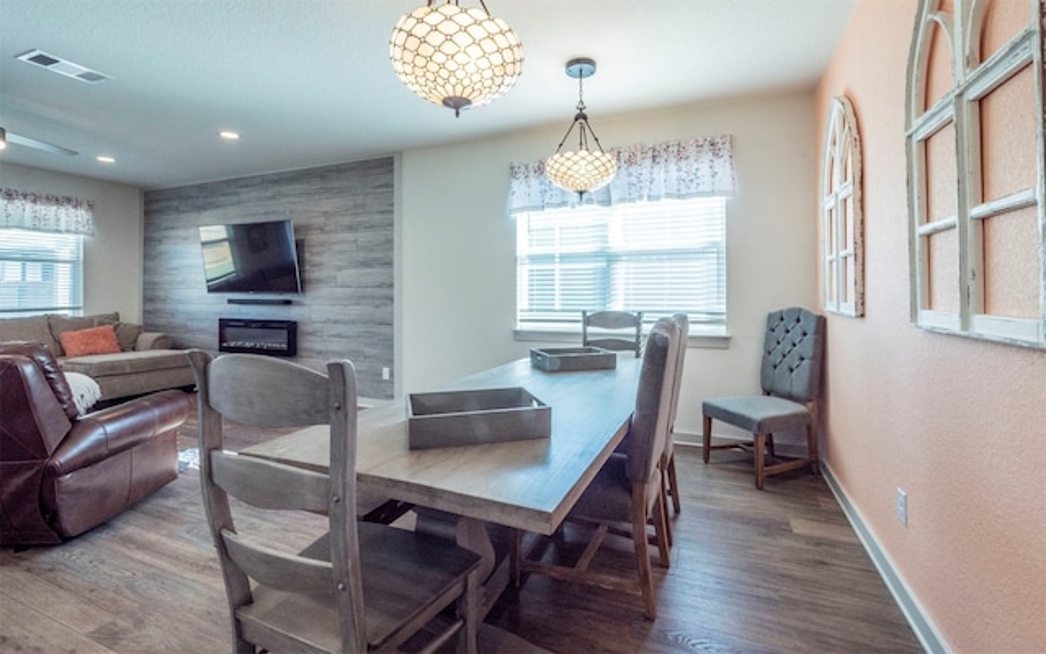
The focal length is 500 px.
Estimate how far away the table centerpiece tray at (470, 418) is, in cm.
128.1
